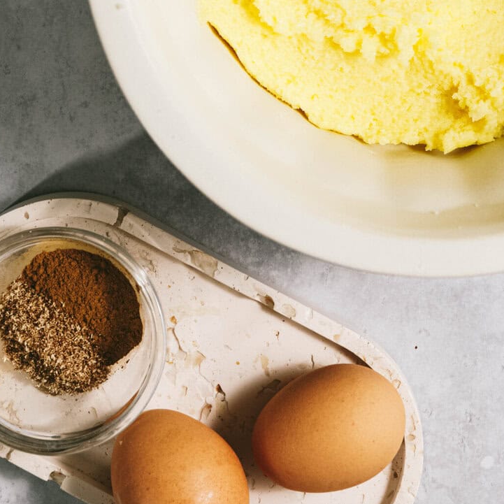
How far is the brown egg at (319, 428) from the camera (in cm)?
70.8
